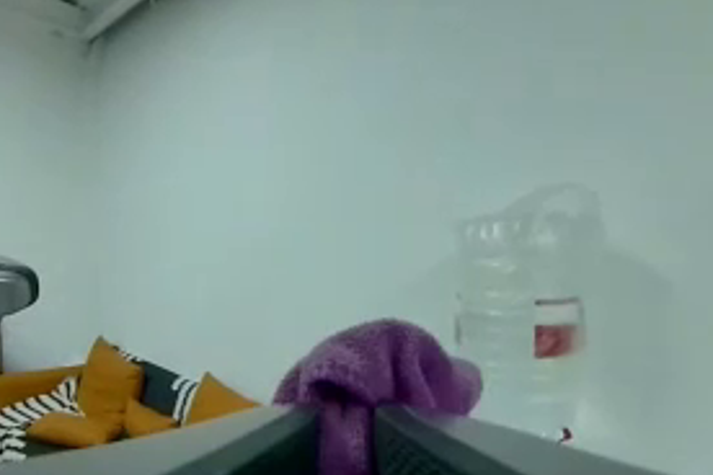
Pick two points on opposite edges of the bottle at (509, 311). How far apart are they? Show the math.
True size ≈ 23.5 cm
Opposite edges: (458, 310), (582, 314)
Size in pixels = √((582 - 458)² + (314 - 310)²) = 124 px
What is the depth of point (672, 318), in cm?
78.3
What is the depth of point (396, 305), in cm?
117.1
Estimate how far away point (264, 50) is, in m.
1.61
